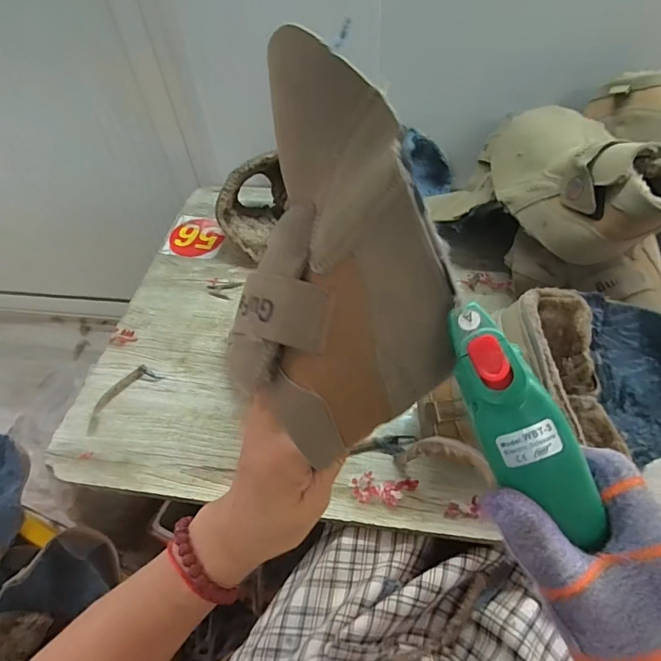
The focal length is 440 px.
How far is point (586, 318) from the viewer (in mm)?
470

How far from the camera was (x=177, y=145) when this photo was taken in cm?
90.7

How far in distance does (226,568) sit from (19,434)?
1.165 m

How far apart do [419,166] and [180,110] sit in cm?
46.0

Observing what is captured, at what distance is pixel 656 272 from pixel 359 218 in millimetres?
522

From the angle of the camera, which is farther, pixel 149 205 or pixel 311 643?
pixel 149 205

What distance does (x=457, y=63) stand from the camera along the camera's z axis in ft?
2.538

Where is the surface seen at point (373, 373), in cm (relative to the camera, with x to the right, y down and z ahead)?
(2.2, 2.2, 22.6)

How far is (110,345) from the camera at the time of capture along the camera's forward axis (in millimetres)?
645

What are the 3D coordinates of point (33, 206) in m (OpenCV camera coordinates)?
(-1.224, -0.513, 1.826)

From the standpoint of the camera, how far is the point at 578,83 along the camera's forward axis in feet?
2.365

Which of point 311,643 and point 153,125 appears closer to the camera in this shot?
point 311,643

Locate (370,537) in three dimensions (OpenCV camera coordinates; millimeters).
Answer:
(43, 221, 473)

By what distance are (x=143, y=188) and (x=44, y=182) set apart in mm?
410

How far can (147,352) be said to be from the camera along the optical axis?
0.629m

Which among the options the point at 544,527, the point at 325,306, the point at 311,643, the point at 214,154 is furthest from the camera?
the point at 214,154

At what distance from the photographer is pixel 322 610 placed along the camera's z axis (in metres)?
0.432

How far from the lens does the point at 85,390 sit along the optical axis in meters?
0.584

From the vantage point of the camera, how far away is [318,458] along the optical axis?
0.242m

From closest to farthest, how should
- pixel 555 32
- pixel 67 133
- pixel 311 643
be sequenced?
pixel 311 643 → pixel 555 32 → pixel 67 133

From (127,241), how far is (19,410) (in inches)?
46.34

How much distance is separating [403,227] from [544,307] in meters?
0.321

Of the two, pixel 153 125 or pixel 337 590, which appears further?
pixel 153 125
